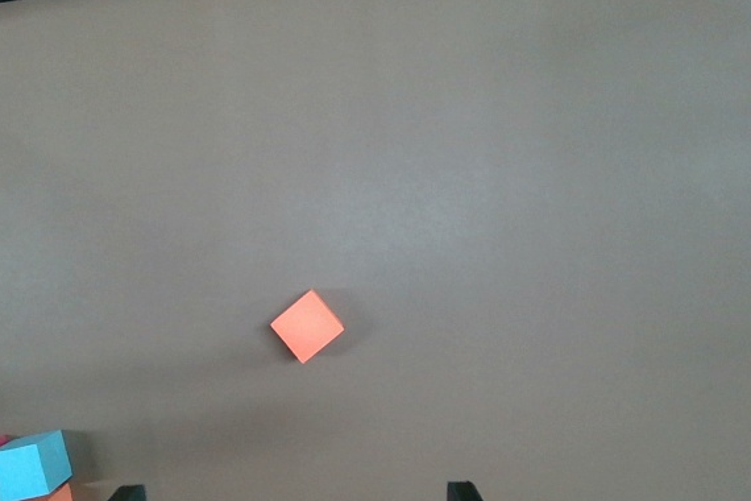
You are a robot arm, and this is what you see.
Q1. What distance separates the orange block from the camera? Measure in centimeters. Format: JSON
A1. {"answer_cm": 58.2}

Q2. Is the width of the orange block above 10 cm? Format: JSON
A2. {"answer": false}

